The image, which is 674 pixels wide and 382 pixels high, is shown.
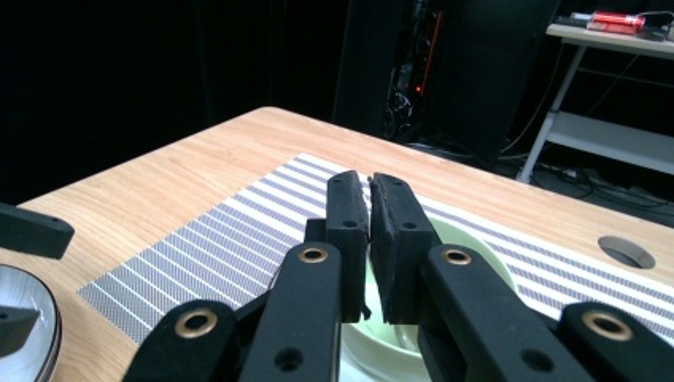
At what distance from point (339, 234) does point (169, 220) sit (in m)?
0.317

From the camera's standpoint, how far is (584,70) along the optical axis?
4.654 feet

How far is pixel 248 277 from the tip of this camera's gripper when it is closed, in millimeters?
209

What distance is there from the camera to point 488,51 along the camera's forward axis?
152.2 centimetres

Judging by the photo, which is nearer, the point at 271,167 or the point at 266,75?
the point at 271,167

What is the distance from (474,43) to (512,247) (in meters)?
1.524

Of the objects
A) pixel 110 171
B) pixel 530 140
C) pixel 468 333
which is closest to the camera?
pixel 468 333

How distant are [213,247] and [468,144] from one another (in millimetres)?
1635

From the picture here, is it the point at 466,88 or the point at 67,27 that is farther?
the point at 466,88

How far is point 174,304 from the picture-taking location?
26.5cm

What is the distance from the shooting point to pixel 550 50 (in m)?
1.614

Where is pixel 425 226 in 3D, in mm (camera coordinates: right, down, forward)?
(20, 8, 78)

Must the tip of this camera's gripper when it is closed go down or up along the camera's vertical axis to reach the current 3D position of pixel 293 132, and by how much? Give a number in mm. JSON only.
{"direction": "up", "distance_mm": 98}

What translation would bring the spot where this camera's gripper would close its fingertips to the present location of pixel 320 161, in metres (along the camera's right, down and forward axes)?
(-0.030, -0.047, 0.358)

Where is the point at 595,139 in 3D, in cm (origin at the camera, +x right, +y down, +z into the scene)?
(114.8, -23.0, 151.5)

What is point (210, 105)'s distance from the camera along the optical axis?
124.1cm

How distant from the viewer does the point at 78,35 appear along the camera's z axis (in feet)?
2.666

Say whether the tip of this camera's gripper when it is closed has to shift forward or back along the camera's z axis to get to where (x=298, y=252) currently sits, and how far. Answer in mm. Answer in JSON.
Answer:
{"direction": "back", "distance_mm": 42}

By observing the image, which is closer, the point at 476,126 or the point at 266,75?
the point at 266,75

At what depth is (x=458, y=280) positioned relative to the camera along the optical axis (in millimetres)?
63

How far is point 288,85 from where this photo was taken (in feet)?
4.841

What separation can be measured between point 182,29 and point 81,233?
36.36 inches

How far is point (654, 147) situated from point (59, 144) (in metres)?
2.081

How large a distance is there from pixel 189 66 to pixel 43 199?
87.2cm

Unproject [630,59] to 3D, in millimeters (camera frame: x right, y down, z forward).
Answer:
(1214, -542, 1413)

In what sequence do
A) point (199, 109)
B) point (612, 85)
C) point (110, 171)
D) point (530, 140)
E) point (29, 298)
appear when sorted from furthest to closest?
point (530, 140) → point (612, 85) → point (199, 109) → point (110, 171) → point (29, 298)

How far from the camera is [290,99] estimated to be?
1.505m
